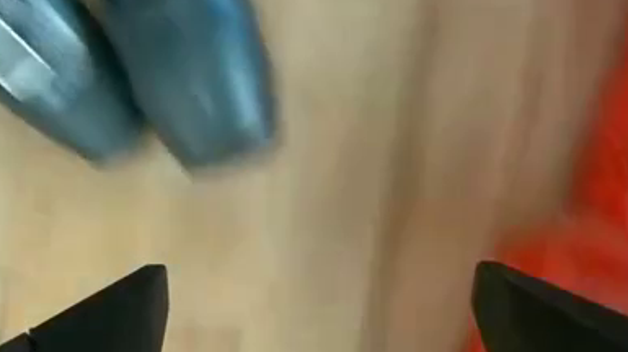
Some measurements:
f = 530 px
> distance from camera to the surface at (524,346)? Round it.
10 cm
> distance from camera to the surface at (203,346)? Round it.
19 cm
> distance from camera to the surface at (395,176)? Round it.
19 cm
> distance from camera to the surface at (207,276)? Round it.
19 cm
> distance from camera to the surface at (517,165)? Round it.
20 cm
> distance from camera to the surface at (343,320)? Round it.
20 cm
